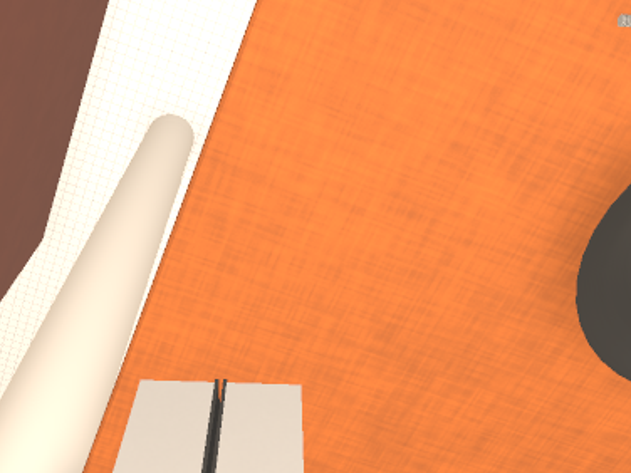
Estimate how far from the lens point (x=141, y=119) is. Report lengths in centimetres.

116.3

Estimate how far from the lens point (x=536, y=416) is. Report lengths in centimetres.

42.7

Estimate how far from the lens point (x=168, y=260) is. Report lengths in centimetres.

35.5

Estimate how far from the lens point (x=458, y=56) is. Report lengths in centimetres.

30.8

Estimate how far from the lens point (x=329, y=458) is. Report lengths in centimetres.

43.7

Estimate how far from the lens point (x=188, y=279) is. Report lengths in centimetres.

36.2

